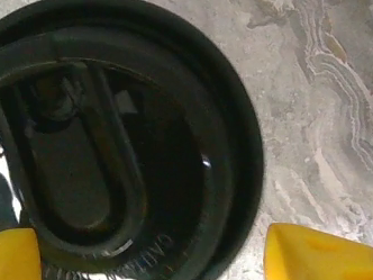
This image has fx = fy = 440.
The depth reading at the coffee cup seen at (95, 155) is 10.0 cm.
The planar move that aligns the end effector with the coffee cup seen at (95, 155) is 1.3 cm to the left and 1.4 cm up.
